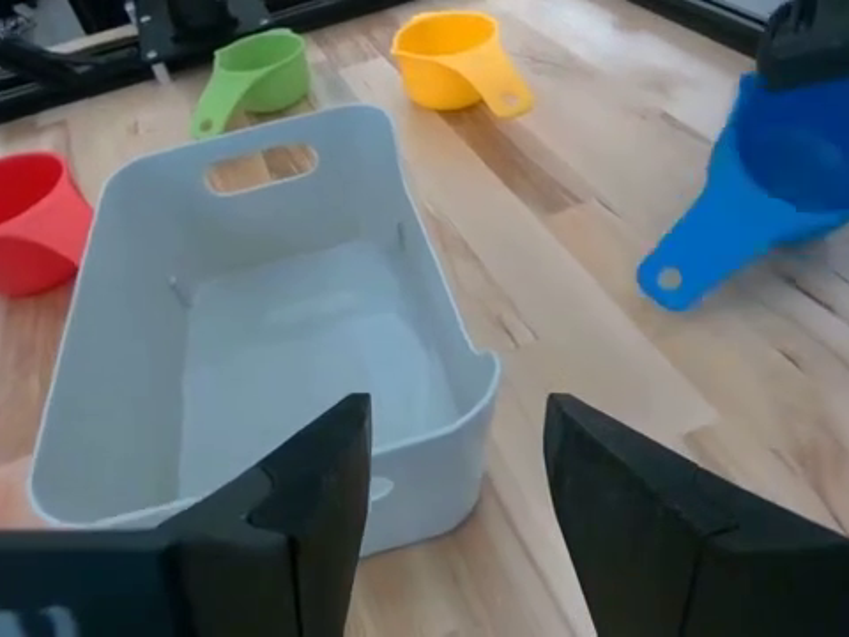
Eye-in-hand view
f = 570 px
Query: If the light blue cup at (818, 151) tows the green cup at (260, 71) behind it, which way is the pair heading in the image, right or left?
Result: Right
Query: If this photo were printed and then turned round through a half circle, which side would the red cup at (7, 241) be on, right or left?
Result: Right
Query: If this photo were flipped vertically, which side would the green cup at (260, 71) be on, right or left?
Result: Left
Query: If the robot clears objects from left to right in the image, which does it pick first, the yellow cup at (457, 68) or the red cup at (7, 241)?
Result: The red cup
